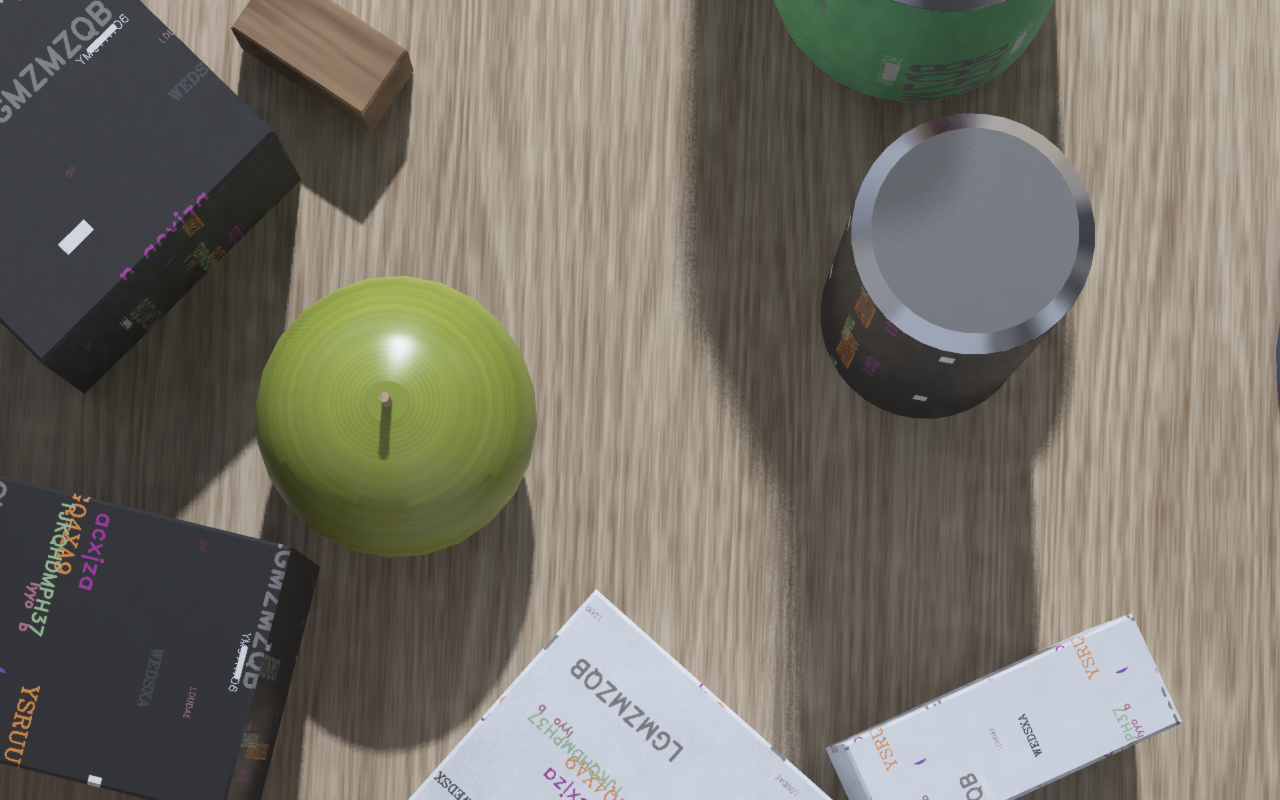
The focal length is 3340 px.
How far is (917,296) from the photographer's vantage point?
0.72 m

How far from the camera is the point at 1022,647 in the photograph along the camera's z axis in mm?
844

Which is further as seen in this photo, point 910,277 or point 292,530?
point 292,530

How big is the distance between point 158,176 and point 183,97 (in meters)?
0.02

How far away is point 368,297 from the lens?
0.80 metres

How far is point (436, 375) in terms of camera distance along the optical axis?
2.592 ft

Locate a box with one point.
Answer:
(1016, 724)

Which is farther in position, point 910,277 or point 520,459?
point 520,459

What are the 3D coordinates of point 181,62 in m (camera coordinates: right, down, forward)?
(-0.109, -0.081, 0.797)

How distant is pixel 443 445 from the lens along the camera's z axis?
79.0cm

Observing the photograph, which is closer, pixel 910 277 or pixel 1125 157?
pixel 910 277

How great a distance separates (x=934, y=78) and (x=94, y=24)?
0.21 meters

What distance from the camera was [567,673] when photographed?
0.64 metres

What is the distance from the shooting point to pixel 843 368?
83.3 centimetres

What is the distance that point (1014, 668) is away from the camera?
768 millimetres

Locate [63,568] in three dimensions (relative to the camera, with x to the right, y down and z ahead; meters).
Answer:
(-0.134, 0.039, 0.775)

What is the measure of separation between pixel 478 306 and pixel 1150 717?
189mm
